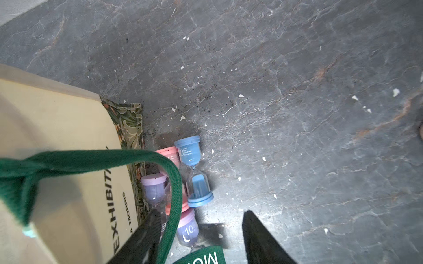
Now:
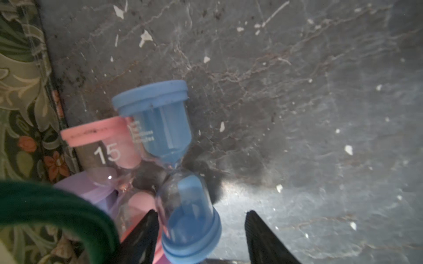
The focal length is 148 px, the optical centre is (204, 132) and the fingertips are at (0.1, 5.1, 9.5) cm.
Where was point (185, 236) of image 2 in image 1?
[198, 194]
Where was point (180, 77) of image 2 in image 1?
[195, 132]
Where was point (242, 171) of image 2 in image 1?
[222, 171]
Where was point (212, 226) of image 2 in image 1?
[209, 192]
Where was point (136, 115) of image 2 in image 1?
[181, 145]
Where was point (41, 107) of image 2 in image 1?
[134, 145]
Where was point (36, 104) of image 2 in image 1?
[133, 143]
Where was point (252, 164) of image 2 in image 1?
[226, 167]
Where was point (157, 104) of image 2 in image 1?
[189, 143]
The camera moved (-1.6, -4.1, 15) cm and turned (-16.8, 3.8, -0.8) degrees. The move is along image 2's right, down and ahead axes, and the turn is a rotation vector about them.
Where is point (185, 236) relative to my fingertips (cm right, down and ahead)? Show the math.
Match in image 1: (198, 194)
Lens distortion: small
Corrected for the turn = (198, 194) rotated by (16.8, -3.8, 0.8) degrees = (188, 147)
Shift in y = 147 - 236 = -89 px
Pixels from centre = 147 - 132 = 15 px
Depth = (focal length * move down - pixels from centre * move ahead) / shift = (148 * (-4.1) - 15 * 15) / (-89) = (-606.8 - 225) / (-89) = -831.8 / (-89) = 9.3 cm
Right of the camera ~ -1.2 cm
Down from the camera ~ 6.2 cm
From the fingertips = (right, down, depth) - fingertips = (-1.2, 6.2, 9.3) - (0.1, 5.1, 9.5) = (-1.3, 1.1, -0.2) cm
Would the fingertips close on that exact spot? yes
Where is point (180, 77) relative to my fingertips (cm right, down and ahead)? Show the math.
Match in image 1: (195, 132)
Lens distortion: small, but non-square pixels can throw off triangulation
Depth ~ 10.6 cm
Right of the camera ~ -1.7 cm
Down from the camera ~ -3.6 cm
From the fingertips = (right, down, depth) - fingertips = (-1.7, -3.6, 10.6) - (0.1, 5.1, 9.5) = (-1.8, -8.7, 1.1) cm
Would the fingertips close on that exact spot? no
